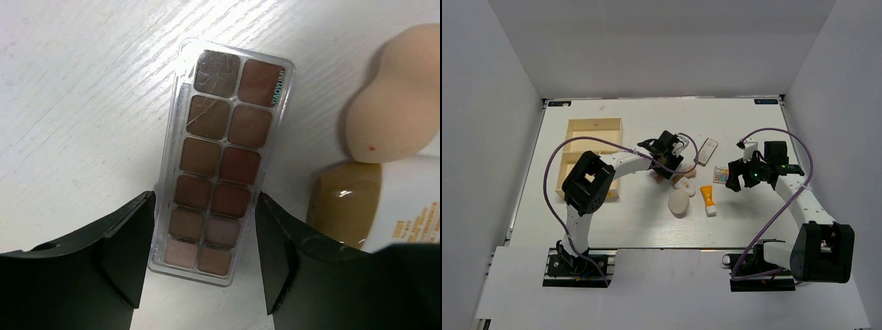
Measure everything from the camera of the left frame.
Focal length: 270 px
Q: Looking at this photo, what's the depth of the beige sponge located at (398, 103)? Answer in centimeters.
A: Approx. 10 centimeters.
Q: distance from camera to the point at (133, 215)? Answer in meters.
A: Approx. 0.11 meters.
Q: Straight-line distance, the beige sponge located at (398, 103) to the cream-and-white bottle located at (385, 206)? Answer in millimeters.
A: Approx. 46 millimeters.
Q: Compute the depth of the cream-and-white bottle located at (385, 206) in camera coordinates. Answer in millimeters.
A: Approx. 119 millimeters.
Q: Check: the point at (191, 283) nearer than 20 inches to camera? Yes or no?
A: Yes.
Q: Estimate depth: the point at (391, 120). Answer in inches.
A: Approx. 4 inches.
